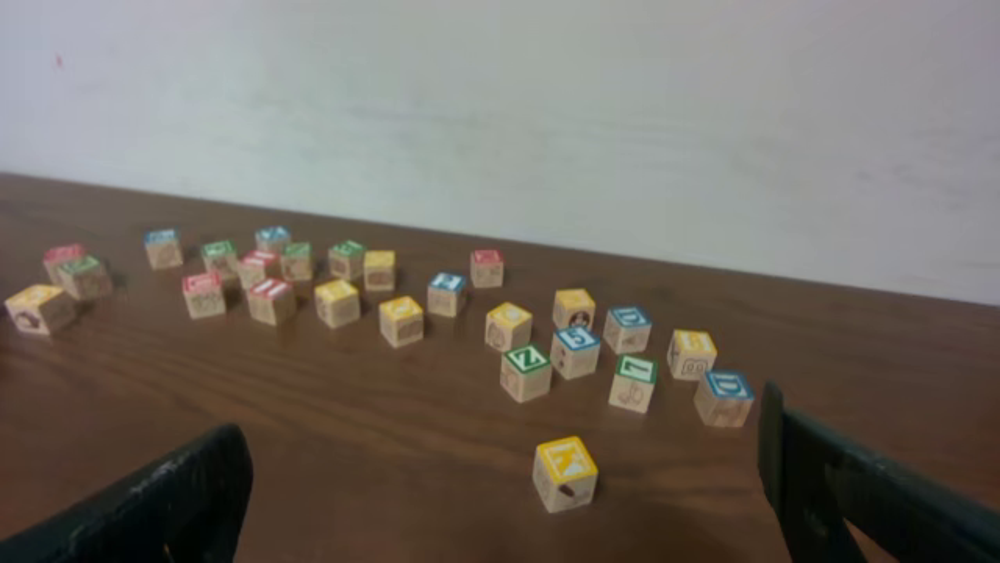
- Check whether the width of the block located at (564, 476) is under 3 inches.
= Yes
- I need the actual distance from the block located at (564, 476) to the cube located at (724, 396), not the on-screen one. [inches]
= 5.8
